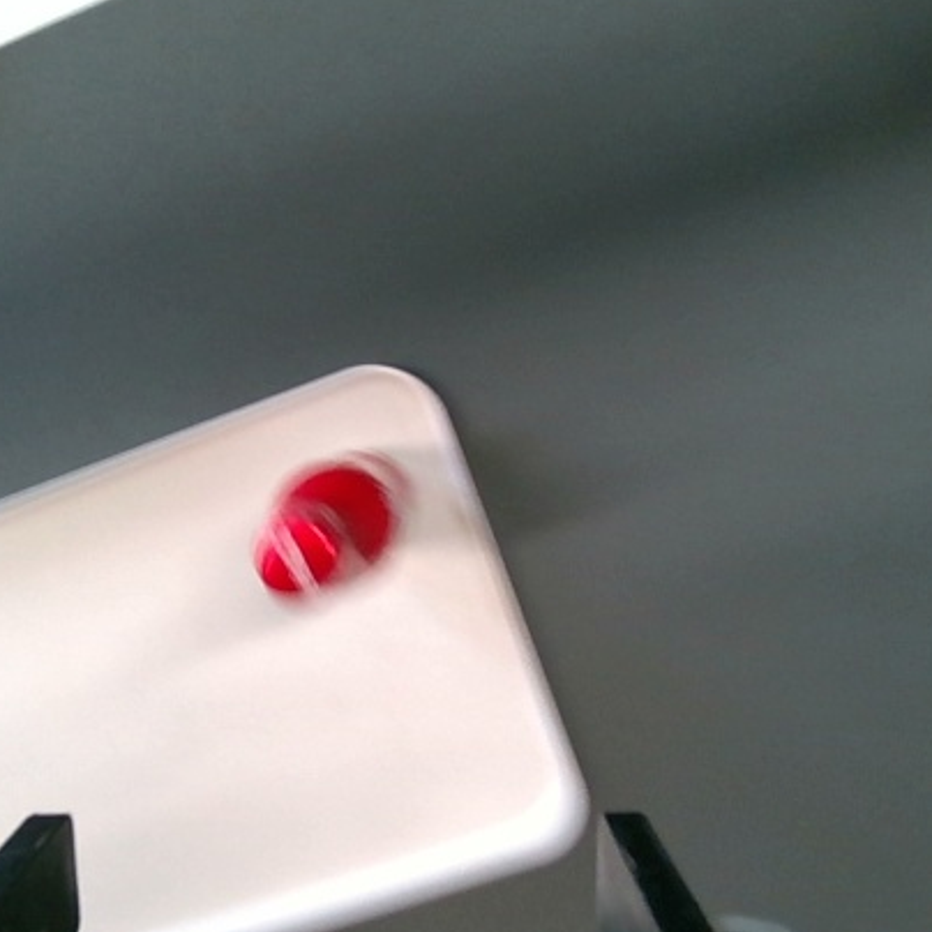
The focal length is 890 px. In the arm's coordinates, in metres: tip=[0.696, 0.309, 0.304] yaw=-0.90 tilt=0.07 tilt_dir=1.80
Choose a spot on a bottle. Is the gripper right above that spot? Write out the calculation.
Bottle: at (324, 527)
Spot straight below the gripper: (405, 570)
Offset right in the image ≈ -0.025 m
Offset up in the image ≈ 0.035 m
Image right, in the arm's axes = (cos(yaw), sin(yaw)) = (cos(-0.90), sin(-0.90)) = (0.622, -0.783)
Image up, in the arm's axes = (-sin(yaw), cos(yaw)) = (0.783, 0.622)
Move = offset right · image right + offset up · image up = -0.025 · (0.622, -0.783) + 0.035 · (0.783, 0.622) = (0.012, 0.041) m
Target = tip + move = (0.696, 0.309) + (0.012, 0.041) = (0.708, 0.350) m
Distance to move = √(0.012² + 0.041²) = 0.043 m
Lined up (within 0.02 m)? 0.043 ≥ 0.02, so no
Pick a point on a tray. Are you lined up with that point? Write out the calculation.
Tray: at (100, 734)
Spot straight below the gripper: (405, 570)
Offset right in the image ≈ -0.166 m
Offset up in the image ≈ -0.087 m
Image right, in the arm's axes = (cos(yaw), sin(yaw)) = (cos(-0.90), sin(-0.90)) = (0.622, -0.783)
Image up, in the arm's axes = (-sin(yaw), cos(yaw)) = (0.783, 0.622)
Move = offset right · image right + offset up · image up = -0.166 · (0.622, -0.783) + (-0.087) · (0.783, 0.622) = (-0.171, 0.076) m
Target = tip + move = (0.696, 0.309) + (-0.171, 0.076) = (0.525, 0.385) m
Distance to move = √((-0.171)² + 0.076²) = 0.187 m
Lined up (within 0.02 m)? 0.187 ≥ 0.02, so no
